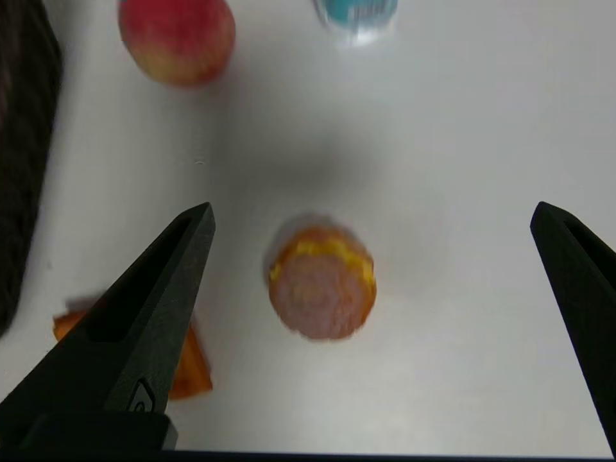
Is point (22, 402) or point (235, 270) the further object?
point (235, 270)

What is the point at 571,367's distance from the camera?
31.6cm

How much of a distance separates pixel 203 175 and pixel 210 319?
111 mm

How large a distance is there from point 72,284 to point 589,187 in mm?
417

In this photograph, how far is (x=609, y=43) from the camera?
0.342 m

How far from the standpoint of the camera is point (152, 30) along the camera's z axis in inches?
10.85

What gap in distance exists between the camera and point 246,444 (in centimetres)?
31.2

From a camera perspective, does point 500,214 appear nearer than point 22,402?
No

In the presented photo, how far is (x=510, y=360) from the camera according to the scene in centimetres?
31.7

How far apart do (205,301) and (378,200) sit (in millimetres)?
154

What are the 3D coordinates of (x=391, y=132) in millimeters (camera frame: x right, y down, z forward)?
(68, -80, 335)

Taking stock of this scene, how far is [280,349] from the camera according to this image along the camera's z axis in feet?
1.045

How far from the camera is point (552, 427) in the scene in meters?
0.312

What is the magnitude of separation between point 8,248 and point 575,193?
1.393 feet

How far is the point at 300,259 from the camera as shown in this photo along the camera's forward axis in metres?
0.271

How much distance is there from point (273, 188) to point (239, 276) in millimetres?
73

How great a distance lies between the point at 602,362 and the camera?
8.7 centimetres

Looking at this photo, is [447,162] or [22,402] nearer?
[22,402]

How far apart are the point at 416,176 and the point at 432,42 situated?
0.114 m

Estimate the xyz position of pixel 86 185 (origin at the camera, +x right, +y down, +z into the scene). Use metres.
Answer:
(-0.169, -0.035, 0.331)

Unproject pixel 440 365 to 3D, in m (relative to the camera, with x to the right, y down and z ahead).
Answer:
(0.103, 0.104, 0.317)
